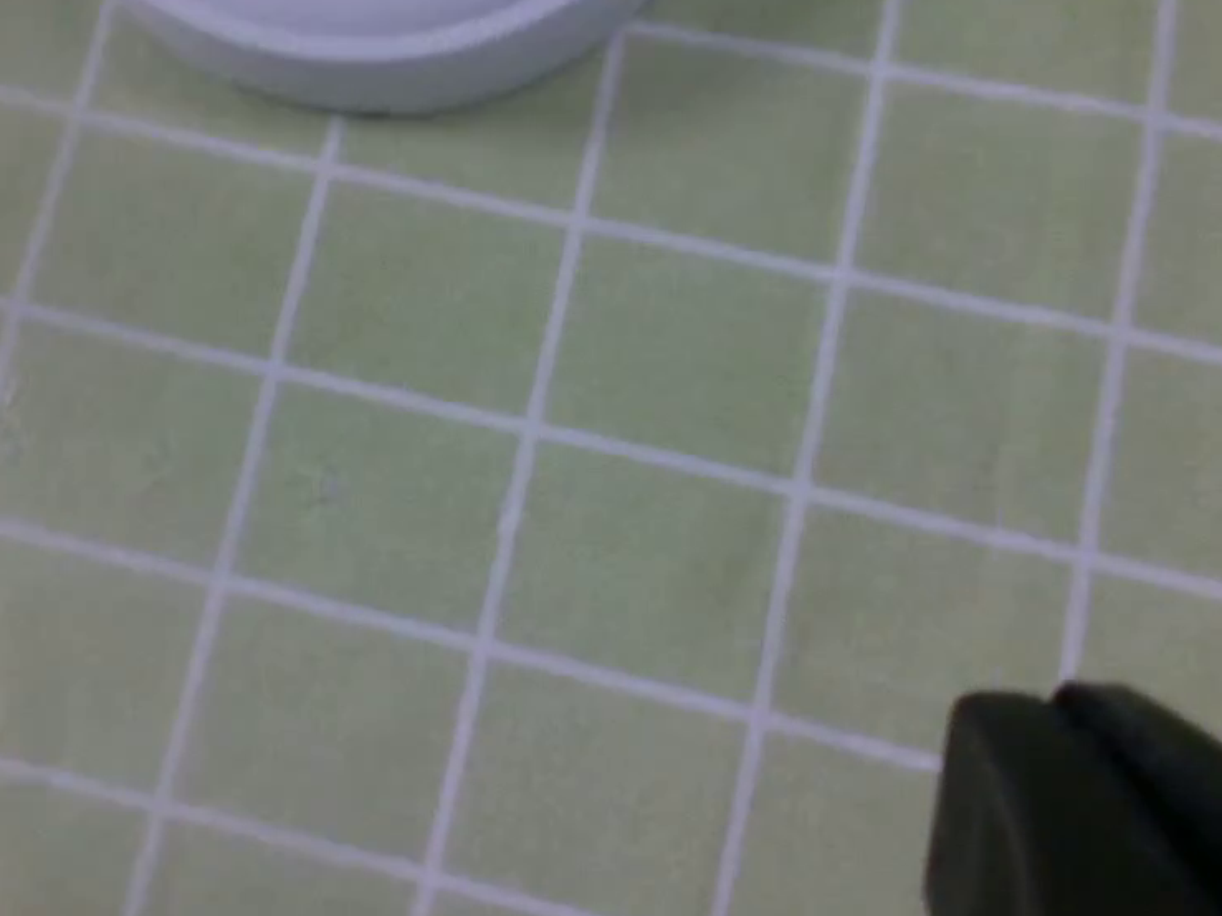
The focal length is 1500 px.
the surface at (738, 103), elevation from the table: 0.0 centimeters
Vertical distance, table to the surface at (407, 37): 2.6 centimeters
